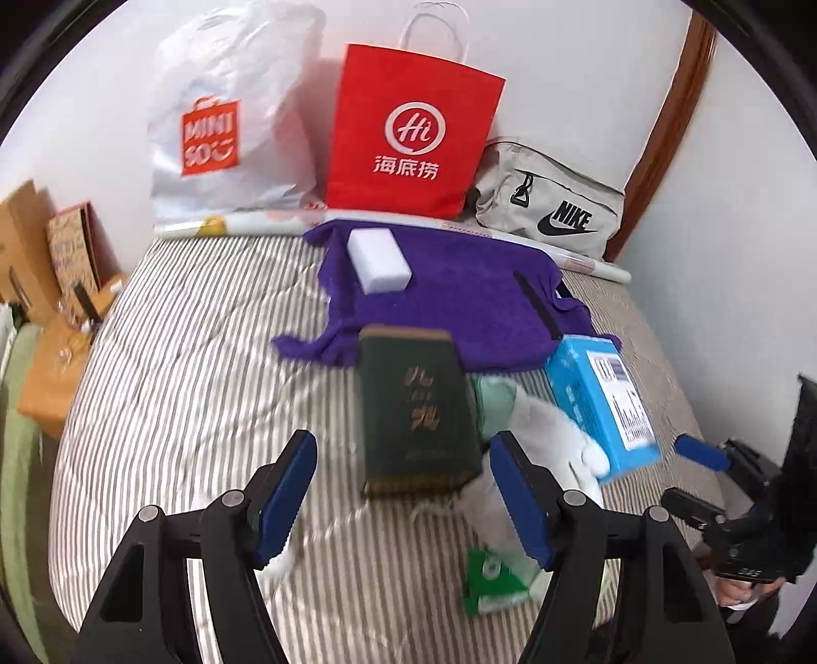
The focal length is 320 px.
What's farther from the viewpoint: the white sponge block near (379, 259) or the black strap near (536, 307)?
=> the black strap
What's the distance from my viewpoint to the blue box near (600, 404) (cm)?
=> 25.7 centimeters
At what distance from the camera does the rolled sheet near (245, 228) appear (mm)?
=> 359 millimeters
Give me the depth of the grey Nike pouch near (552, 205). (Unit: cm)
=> 45.7 centimeters
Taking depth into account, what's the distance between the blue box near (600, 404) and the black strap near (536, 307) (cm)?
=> 19.0 centimeters
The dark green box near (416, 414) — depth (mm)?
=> 205 millimeters
